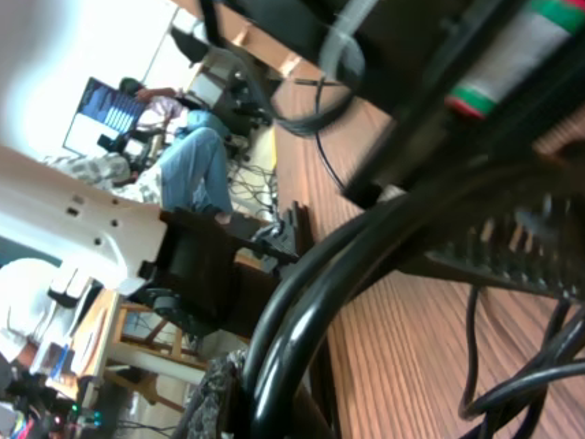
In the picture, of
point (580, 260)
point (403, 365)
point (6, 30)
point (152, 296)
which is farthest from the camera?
point (6, 30)

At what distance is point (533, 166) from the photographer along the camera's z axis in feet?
0.345

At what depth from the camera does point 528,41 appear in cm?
8.2

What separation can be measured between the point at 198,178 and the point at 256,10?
1996mm

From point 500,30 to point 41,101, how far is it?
3.904 metres

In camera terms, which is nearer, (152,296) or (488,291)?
(488,291)

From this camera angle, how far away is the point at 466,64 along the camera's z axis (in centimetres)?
9.0

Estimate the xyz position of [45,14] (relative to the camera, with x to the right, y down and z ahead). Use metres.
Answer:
(-1.808, -1.502, 3.103)

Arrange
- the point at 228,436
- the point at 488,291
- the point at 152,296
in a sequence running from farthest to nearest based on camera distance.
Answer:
1. the point at 152,296
2. the point at 488,291
3. the point at 228,436

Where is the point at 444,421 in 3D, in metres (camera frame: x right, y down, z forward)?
(0.088, 0.117, 0.262)

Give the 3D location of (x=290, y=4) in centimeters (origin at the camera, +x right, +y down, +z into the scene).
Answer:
(-0.1, -5.1, 10.5)

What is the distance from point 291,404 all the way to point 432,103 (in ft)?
0.229

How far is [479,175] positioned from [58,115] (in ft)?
12.683

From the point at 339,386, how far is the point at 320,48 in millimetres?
298

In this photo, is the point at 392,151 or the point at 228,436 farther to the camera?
the point at 392,151

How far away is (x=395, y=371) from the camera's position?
0.310 m

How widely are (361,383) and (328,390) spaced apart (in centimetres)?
4.0

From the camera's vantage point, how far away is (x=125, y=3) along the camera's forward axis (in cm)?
313.7

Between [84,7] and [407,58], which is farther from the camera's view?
[84,7]

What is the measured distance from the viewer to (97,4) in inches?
122.83

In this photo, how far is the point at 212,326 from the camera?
367mm

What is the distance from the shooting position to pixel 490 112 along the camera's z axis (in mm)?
96

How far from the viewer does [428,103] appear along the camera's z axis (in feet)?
0.328
